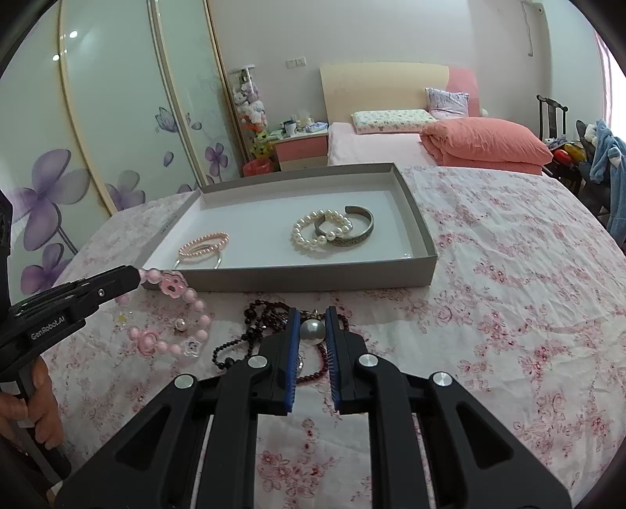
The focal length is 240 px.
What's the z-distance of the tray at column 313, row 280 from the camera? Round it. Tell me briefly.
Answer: Estimated at 0.20 meters.
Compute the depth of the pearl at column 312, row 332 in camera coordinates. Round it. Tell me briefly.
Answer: Somewhere near 0.12 meters.
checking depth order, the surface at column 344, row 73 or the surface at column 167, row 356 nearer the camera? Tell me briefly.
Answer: The surface at column 167, row 356, it seems.
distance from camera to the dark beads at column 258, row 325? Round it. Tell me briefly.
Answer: 0.19 meters.
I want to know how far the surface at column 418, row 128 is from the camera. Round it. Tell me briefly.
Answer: Around 1.48 meters.
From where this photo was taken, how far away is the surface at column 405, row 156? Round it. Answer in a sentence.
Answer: I'd say 1.19 meters.
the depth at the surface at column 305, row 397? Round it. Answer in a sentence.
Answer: Its depth is about 0.14 meters.
